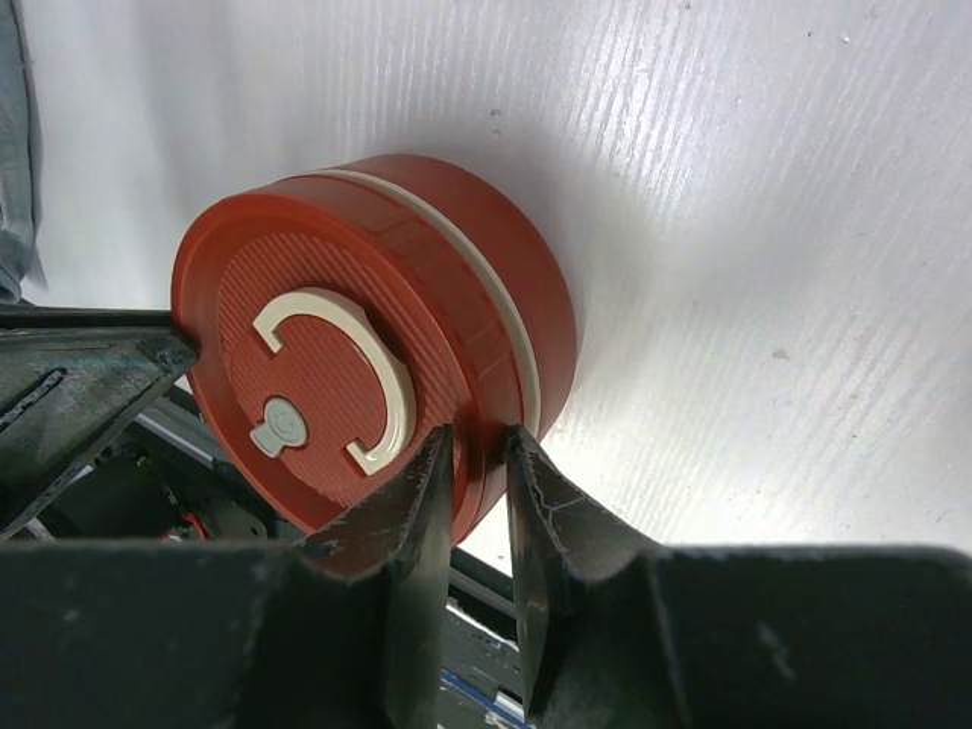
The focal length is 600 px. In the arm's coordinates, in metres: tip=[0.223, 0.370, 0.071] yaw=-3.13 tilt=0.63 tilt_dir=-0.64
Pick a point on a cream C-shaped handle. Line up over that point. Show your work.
Cream C-shaped handle: at (392, 398)
Going straight down, the gripper lands at: (478, 433)
Offset right in the image ~ -0.020 m
Offset up in the image ~ 0.008 m
Image right, in the arm's axes = (cos(yaw), sin(yaw)) = (cos(-3.13), sin(-3.13)) = (-1.000, -0.012)
Image up, in the arm's axes = (-sin(yaw), cos(yaw)) = (0.012, -1.000)
Move = offset right * image right + offset up * image up = -0.020 * (-1.000, -0.012) + 0.008 * (0.012, -1.000) = (0.020, -0.008) m
New position = tip + move = (0.223, 0.370) + (0.020, -0.008) = (0.243, 0.362) m
Length of the move = sqrt(0.020**2 + (-0.008)**2) = 0.022 m
Already lined up (within 0.02 m)? 0.022 >= 0.02, so no
